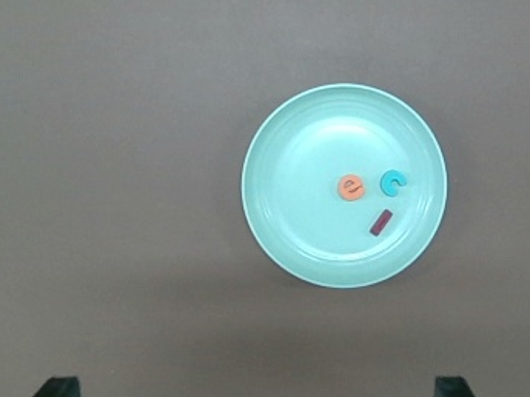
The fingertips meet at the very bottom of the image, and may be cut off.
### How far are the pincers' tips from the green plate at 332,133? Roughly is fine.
44cm

